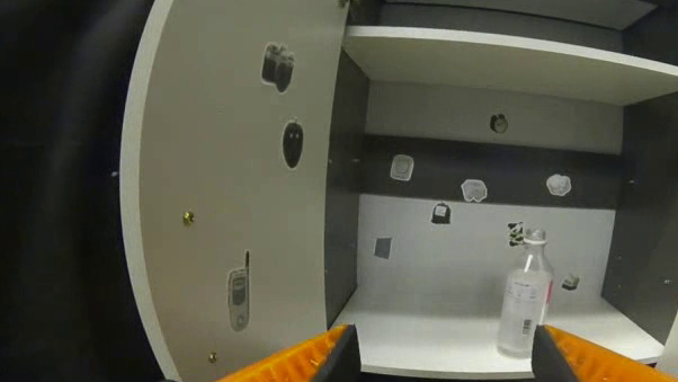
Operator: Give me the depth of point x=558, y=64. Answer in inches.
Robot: Somewhere near 14.4 in.
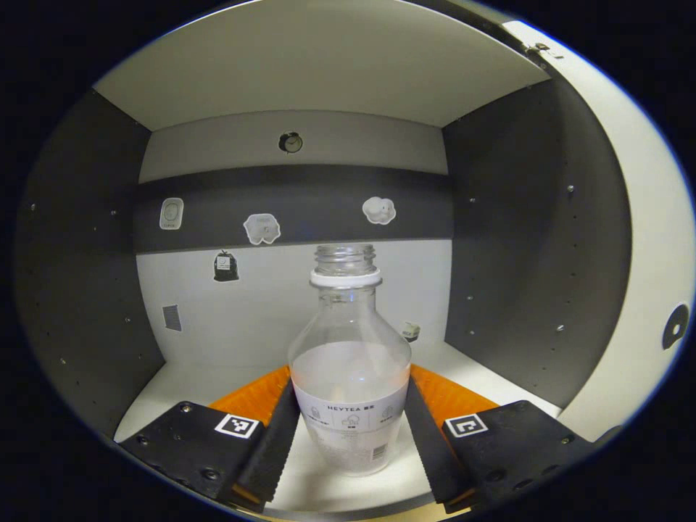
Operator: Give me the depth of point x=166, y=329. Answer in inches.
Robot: Somewhere near 10.0 in.
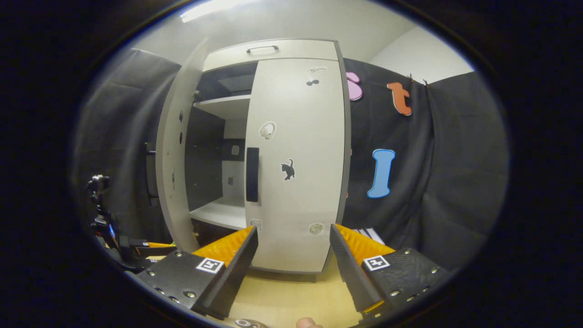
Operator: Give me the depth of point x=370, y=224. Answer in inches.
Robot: Somewhere near 29.0 in.
